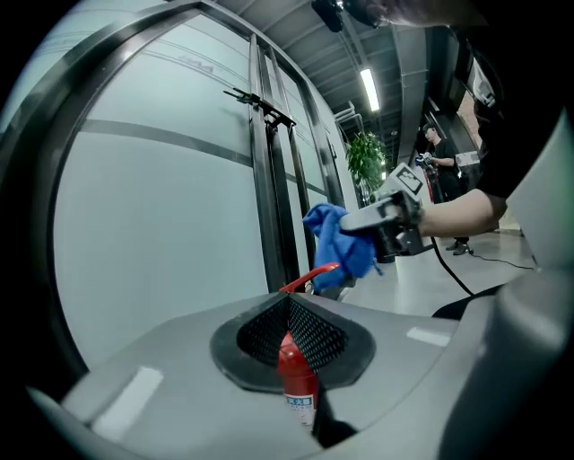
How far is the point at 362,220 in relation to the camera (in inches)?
7.08

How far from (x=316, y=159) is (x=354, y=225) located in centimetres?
112.2

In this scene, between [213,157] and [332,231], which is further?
[213,157]

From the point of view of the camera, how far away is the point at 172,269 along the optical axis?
25.2cm

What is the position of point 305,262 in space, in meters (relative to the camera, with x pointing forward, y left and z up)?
(0.667, -0.098, -0.163)

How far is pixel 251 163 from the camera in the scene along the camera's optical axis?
1.620ft

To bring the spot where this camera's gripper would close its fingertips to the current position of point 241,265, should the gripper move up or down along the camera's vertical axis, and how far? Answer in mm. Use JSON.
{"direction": "down", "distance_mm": 55}

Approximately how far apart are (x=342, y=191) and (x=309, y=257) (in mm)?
894

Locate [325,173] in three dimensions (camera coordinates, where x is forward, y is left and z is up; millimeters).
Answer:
(1193, -368, 534)

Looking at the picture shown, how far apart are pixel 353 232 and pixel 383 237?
0.057 meters

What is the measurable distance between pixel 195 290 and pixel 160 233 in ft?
0.533

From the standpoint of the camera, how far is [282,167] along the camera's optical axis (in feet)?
2.110

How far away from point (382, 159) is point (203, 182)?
211.7 centimetres

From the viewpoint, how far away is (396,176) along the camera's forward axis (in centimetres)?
18.8

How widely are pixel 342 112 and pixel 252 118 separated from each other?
3.769 metres

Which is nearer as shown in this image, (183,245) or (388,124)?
(183,245)

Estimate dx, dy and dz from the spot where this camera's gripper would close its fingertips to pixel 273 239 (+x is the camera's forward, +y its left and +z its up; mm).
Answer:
(301, 48, 26)

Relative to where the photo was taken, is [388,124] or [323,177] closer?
[323,177]

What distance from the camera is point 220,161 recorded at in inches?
15.22

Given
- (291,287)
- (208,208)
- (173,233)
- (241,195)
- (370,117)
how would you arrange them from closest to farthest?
(291,287) < (173,233) < (208,208) < (241,195) < (370,117)

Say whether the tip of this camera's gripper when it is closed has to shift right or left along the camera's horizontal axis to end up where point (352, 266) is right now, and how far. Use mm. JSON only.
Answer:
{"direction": "right", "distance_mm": 93}

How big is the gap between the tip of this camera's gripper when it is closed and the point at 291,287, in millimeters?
57

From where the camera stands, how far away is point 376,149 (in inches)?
58.34

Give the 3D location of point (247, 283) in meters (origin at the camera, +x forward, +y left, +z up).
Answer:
(0.410, 0.122, -0.170)

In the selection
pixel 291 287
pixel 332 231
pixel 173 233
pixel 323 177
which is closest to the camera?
pixel 291 287

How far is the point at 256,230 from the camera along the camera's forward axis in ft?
1.543

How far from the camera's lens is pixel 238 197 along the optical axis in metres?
0.427
